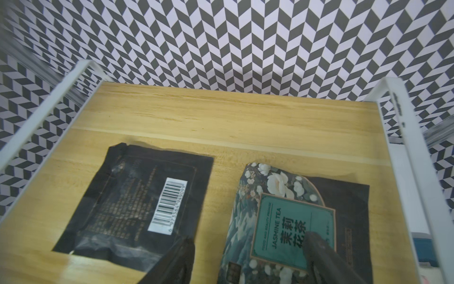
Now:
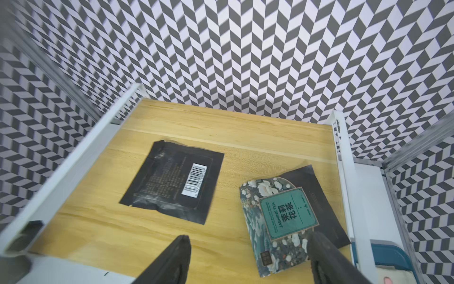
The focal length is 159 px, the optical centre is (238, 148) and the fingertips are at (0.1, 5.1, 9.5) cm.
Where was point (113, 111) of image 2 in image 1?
[46, 106]
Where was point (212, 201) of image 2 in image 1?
[195, 238]
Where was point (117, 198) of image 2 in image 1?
[56, 238]
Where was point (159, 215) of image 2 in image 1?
[114, 266]
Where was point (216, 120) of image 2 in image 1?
[202, 106]
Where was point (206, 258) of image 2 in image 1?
out of view
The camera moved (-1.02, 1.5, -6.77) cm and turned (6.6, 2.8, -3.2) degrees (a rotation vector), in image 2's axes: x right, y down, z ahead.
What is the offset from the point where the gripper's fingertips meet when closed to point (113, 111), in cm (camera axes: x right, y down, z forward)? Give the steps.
In image 1: (46, 106)
Lens distortion: small
Corrected for the turn = (46, 106) rotated by (-6.6, -2.8, 3.2) degrees = (34, 112)
Parallax in x = 34 − 113 = -79 px
Pixels from centre = 34 − 238 = -204 px
Depth = (focal length × move right − pixels from centre × move ahead) ÷ parallax = (159 × (-1.02) − (-204) × (-6.77)) ÷ (-79) = (-162.18 − 1381.08) ÷ (-79) = -1543.26 ÷ (-79) = 19.5 cm
Right of the camera ≈ -15.4 cm
Down from the camera ≈ -4.3 cm
Offset = (right, down, depth) − fingertips = (-15.4, -4.3, 19.5) − (0.1, 5.1, 9.5) = (-15.5, -9.4, 10.0) cm
Between the fingers? no
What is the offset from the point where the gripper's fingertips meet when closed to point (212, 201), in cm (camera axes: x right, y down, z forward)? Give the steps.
In image 1: (195, 238)
Lens distortion: small
Corrected for the turn = (195, 238) rotated by (-6.6, -2.8, 3.2) degrees = (177, 263)
Parallax in y = 263 − 201 = 62 px
Pixels from centre = 263 − 148 = 115 px
Depth = (focal length × move down − pixels from centre × move ahead) ÷ parallax = (159 × 1.5 − 115 × (-6.77)) ÷ 62 = (238.5 − (-778.55)) ÷ 62 = 1017.05 ÷ 62 = 16.4 cm
Right of the camera ≈ -2.7 cm
Down from the camera ≈ 5.1 cm
Offset = (right, down, depth) − fingertips = (-2.7, 5.1, 16.4) − (0.1, 5.1, 9.5) = (-2.8, 0.0, 6.9) cm
Between the fingers? no
